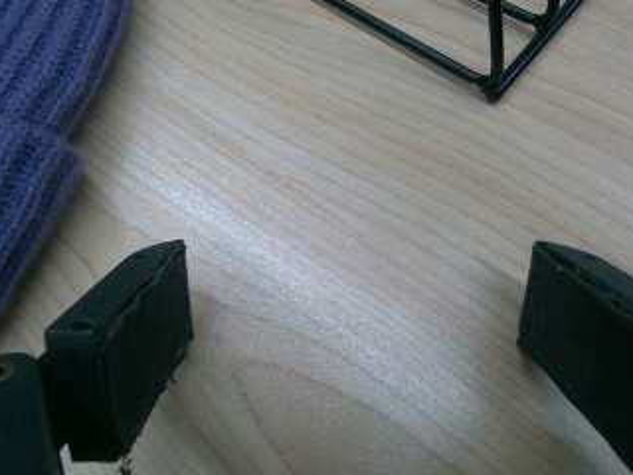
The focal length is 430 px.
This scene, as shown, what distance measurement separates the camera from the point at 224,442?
0.303 feet

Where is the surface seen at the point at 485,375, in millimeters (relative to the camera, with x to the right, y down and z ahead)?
(38, 31, 97)

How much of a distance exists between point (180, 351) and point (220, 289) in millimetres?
17

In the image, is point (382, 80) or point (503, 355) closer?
point (503, 355)

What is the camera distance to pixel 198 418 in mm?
95

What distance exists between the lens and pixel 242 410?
0.095 meters

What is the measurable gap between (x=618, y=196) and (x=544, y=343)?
6.0cm

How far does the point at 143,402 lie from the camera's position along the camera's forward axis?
70 mm

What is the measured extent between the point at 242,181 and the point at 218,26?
62mm

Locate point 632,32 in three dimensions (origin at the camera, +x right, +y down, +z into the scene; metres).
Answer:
(0.103, -0.067, 0.139)

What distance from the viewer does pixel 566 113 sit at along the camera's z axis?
12.6 centimetres

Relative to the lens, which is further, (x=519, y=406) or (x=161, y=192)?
(x=161, y=192)

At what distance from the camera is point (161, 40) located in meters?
0.142

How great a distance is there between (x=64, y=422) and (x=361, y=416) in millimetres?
58

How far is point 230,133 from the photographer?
12.6cm

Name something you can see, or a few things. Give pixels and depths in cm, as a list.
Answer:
- rack (495, 84): 12.7 cm

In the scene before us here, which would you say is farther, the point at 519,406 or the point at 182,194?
the point at 182,194

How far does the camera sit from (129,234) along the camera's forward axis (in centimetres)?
11.3
